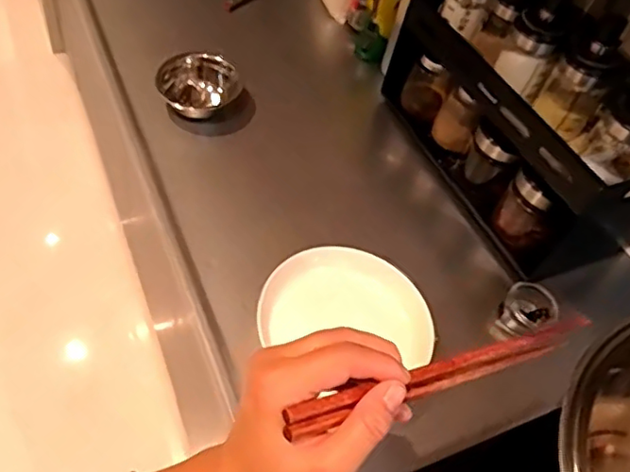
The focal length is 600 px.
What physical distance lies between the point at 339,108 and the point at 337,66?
0.09 metres

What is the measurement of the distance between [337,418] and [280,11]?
3.256 ft

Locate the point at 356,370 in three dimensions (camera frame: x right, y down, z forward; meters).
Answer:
(0.020, 0.068, 0.314)

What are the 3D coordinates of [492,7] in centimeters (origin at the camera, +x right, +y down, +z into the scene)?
(23.1, -30.3, 80.2)

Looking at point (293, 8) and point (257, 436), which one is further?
point (293, 8)

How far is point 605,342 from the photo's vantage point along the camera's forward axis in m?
0.57

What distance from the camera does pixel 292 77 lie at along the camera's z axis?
3.671ft

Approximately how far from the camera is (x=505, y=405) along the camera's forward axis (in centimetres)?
71.4

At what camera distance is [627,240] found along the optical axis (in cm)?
88.9

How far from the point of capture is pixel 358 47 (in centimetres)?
107.0

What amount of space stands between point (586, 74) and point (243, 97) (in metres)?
0.48

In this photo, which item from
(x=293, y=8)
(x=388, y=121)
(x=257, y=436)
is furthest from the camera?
(x=293, y=8)

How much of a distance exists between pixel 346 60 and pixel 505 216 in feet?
1.48

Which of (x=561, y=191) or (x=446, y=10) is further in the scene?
(x=446, y=10)

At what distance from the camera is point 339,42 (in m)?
1.14

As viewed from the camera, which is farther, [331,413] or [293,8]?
[293,8]

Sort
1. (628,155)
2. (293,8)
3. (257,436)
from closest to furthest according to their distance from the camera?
1. (257,436)
2. (628,155)
3. (293,8)

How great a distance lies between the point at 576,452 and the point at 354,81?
766mm

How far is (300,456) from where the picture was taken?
301mm

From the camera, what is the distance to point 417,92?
982mm

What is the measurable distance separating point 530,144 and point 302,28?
57.4 cm

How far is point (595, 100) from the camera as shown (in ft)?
2.40

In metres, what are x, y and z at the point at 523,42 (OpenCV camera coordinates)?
(0.255, -0.240, 0.759)
